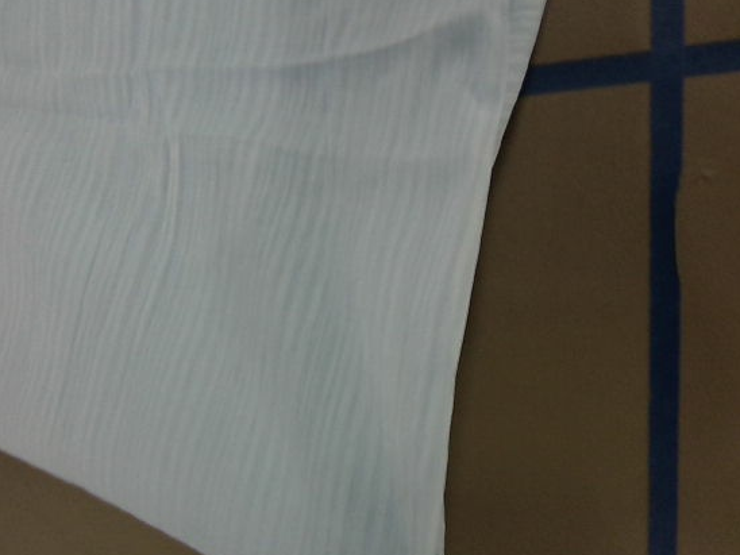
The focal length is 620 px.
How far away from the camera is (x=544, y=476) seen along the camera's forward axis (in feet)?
0.76

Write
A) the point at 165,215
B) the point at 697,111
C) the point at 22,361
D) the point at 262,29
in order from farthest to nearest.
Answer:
1. the point at 22,361
2. the point at 165,215
3. the point at 262,29
4. the point at 697,111

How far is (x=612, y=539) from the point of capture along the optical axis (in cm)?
22.8

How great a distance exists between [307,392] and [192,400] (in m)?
0.05

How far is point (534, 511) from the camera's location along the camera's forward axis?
234 mm

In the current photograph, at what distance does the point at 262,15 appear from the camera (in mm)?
231

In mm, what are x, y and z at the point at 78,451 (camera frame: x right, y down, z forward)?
(-133, 79, 282)

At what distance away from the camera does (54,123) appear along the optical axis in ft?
0.86

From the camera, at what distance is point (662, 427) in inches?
8.60

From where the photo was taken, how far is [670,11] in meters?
0.20

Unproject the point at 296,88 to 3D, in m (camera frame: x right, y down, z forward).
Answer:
(-0.027, -0.071, 0.235)

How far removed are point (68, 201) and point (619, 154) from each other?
219 mm

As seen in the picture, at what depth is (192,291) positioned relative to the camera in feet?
0.84

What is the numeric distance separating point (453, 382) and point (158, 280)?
12.8 centimetres

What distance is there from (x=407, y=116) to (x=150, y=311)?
0.434ft

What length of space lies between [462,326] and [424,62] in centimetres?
9.5

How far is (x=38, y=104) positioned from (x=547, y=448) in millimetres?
250

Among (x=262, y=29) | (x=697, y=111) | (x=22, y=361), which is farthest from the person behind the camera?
(x=22, y=361)

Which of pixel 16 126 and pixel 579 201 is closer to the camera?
pixel 579 201

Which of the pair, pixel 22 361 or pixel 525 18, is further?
pixel 22 361

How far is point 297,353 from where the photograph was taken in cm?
24.6

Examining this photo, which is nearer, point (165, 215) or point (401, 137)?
point (401, 137)

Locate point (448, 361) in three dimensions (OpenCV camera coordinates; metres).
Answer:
(0.029, 0.031, 0.227)
